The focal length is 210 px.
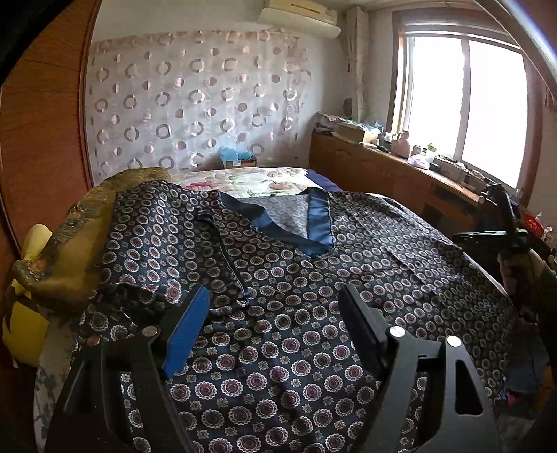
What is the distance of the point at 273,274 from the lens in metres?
0.257

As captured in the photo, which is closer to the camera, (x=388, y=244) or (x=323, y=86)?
(x=388, y=244)

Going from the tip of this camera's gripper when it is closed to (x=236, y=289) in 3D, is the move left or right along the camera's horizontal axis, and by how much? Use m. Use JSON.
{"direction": "left", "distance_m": 0.039}

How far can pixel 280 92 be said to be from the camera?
190.6 cm

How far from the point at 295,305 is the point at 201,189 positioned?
1.096m

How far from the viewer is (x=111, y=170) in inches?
66.07

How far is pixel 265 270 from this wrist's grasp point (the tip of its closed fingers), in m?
0.130

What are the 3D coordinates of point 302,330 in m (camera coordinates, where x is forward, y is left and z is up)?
(0.191, -0.028, -0.092)

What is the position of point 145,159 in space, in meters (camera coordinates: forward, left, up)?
(1.782, 1.274, 0.747)

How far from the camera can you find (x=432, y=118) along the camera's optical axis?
1.375m

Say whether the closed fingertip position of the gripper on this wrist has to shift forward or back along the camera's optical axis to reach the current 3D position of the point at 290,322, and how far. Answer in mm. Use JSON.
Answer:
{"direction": "forward", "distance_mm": 67}

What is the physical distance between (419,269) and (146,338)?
0.351m

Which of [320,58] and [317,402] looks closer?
[317,402]

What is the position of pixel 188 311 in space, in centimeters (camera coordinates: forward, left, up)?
(8.5, 3.7, -3.4)

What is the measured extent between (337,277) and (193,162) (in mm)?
2112

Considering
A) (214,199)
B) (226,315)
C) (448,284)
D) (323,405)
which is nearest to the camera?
(323,405)

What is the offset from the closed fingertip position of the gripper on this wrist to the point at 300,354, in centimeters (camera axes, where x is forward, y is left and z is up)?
(3.8, -2.4, -7.2)

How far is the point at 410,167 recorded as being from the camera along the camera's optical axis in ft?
4.288

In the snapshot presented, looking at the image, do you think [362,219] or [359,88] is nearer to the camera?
[362,219]

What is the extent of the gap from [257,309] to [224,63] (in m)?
2.227

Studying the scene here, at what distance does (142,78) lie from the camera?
1329 mm

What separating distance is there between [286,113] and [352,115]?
2.453 feet

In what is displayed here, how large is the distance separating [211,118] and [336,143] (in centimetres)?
126.7

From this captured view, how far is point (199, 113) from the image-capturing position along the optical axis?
5.790 ft

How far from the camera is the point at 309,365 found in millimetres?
160

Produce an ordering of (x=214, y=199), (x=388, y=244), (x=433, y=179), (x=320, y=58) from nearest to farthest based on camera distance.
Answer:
(x=388, y=244)
(x=214, y=199)
(x=433, y=179)
(x=320, y=58)

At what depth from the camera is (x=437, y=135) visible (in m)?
1.386
